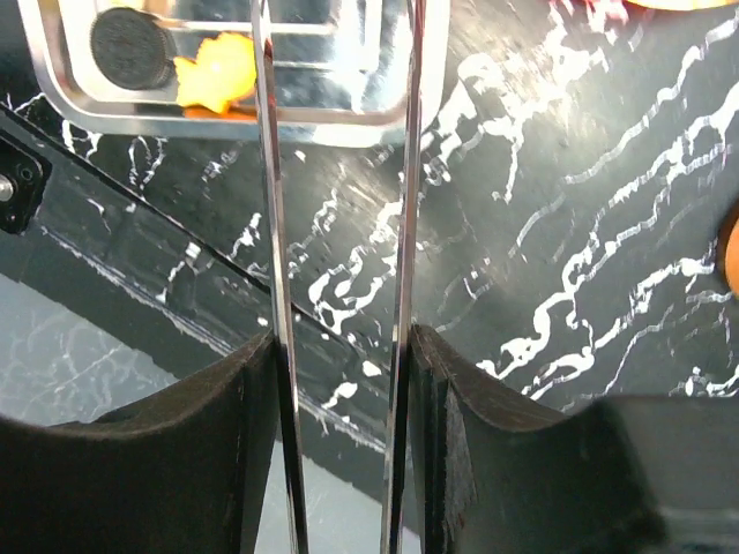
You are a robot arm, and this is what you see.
<question>Where along the depth axis is pixel 249,377, counting from the camera?</question>
<answer>10.0 centimetres</answer>
<question>Where along the depth axis is pixel 624,20, counting from the camera?</question>
<answer>25.7 centimetres</answer>
<question>Where along the depth axis is pixel 598,289, counting from the camera?</question>
<answer>32.1 centimetres</answer>
<question>Where along the depth axis is pixel 45,80, counting from the camera?</question>
<answer>29.1 centimetres</answer>
<question>Where along the depth axis is pixel 535,357, counting from the camera?</question>
<answer>34.7 centimetres</answer>
